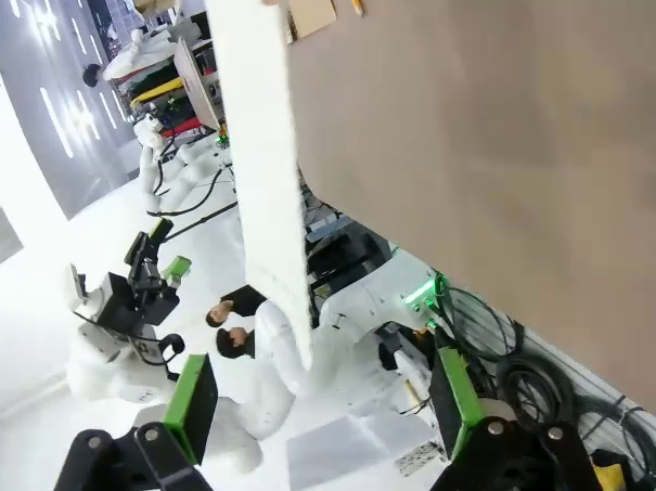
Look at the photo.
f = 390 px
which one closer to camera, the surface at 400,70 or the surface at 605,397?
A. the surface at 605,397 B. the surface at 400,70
B.
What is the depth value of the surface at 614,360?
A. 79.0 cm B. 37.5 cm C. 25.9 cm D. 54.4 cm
C.
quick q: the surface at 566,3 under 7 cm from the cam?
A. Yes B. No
B.
